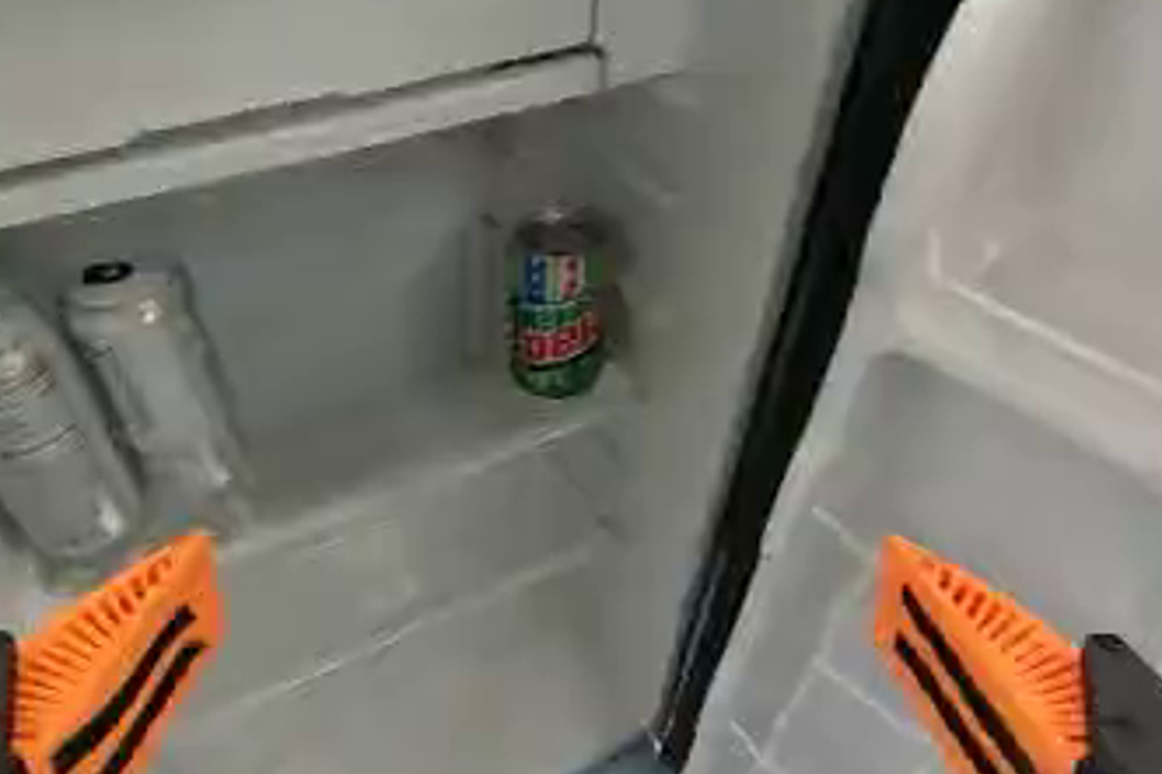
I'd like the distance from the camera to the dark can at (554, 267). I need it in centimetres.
The depth is 49.7 cm.
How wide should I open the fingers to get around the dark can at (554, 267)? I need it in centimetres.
It's about 5.6 cm across.
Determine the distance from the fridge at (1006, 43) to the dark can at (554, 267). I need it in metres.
approx 0.289 m
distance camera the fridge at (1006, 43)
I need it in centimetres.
Depth: 24.0 cm.
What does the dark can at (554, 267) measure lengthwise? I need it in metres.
Best guess, 0.126 m.
